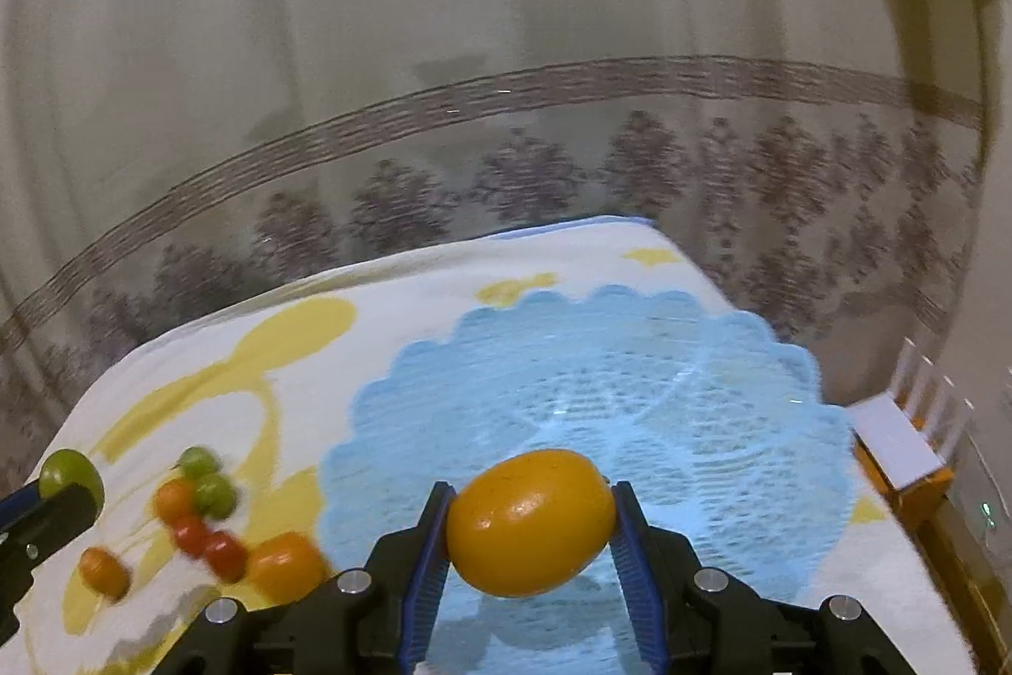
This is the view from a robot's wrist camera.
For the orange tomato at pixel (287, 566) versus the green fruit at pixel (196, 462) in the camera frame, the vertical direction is down.
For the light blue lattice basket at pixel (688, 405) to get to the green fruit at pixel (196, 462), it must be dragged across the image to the left.
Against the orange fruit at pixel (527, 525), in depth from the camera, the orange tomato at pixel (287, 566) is farther.
